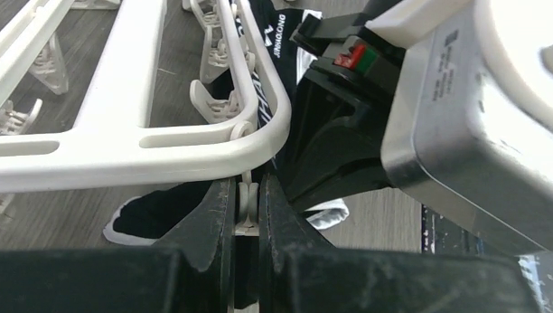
nearer the camera? pixel <534, 200> or pixel <401, 213> Pixel <534, 200>.
From the camera's point of view, is pixel <32, 16> or pixel <395, 54> farther away? Pixel <32, 16>.
Please give distance of pixel <32, 16> from pixel <534, 200>. No need to be exact. 223 mm.
Distance of pixel <395, 54> relative to pixel <455, 215>? No need to be exact. 56 mm.
